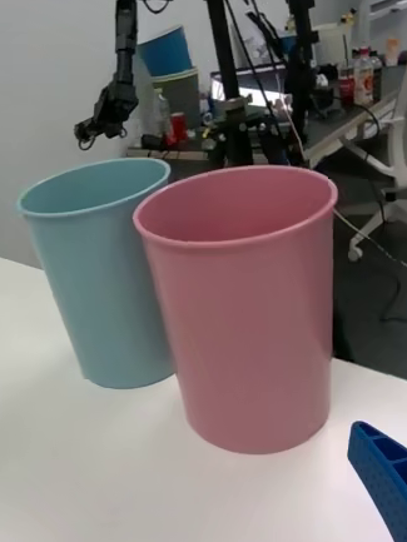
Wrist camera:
**Distance of point (11, 81) from the lens?**
163 cm

**Where in the image can you see a light blue bin?**
(105, 276)

**Find the distance between the pink bin at (243, 312) and the camera.**
37 cm

**How far into the scene is point (15, 85), counting from the camera?**
165 cm

